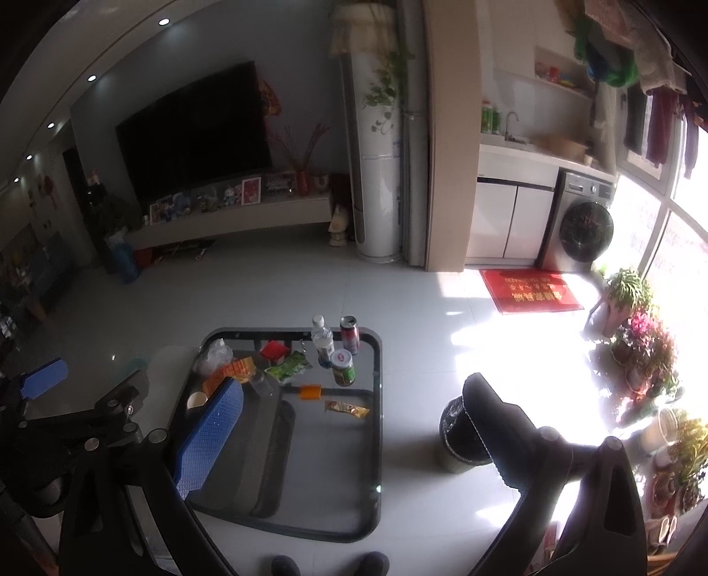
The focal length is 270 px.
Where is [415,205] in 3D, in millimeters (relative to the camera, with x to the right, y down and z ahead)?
(400, -609, 1638)

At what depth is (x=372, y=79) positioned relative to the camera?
3.769 feet

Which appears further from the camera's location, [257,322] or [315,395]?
[257,322]

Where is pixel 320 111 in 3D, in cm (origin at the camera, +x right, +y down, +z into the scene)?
(-23.3, -135.6, 159.8)

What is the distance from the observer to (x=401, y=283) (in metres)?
1.83

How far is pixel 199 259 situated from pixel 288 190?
1155 mm

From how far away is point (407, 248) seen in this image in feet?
6.27

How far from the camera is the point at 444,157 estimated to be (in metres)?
1.34

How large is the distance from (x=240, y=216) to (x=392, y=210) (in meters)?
1.24

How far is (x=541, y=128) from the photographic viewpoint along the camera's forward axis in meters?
1.47

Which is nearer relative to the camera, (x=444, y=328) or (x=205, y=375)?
(x=205, y=375)

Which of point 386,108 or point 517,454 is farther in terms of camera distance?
point 386,108

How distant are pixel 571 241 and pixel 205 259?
3.19 meters

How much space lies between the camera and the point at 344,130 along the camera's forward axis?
170.9cm

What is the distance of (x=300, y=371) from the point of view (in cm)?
81.2

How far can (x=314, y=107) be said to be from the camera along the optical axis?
1.57 meters

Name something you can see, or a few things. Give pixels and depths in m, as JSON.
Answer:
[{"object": "red doormat", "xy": [532, 290], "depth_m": 1.654}, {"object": "washing machine", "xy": [580, 223], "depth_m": 1.426}]

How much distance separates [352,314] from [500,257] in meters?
1.21
